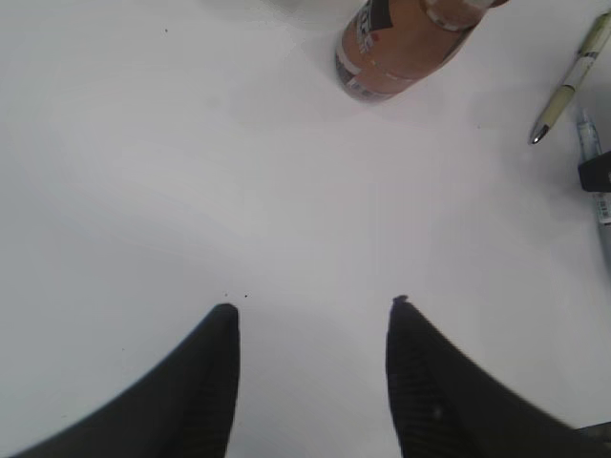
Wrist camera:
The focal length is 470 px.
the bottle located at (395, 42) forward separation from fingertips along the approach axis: 16.4 centimeters.
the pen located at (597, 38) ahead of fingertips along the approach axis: 30.3 centimeters.
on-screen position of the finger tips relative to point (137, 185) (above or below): Below.
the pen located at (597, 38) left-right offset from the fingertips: 22.8 centimeters to the right.
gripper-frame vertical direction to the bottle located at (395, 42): Up.
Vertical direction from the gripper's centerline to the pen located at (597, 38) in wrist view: Up.
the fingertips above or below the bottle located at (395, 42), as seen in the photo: Below.
